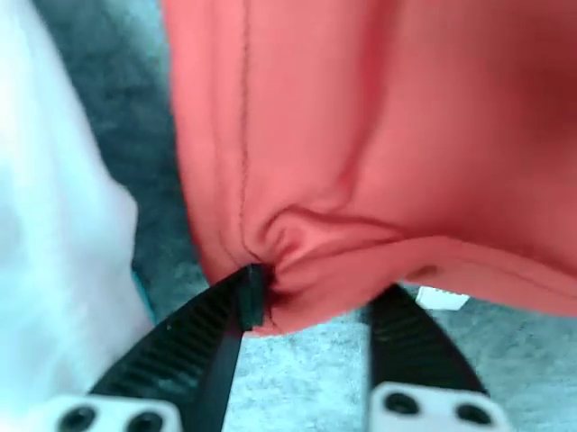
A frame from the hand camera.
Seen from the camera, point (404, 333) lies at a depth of 4 inches.
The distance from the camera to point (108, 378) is 3 inches.
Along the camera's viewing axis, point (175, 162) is 5 inches out.
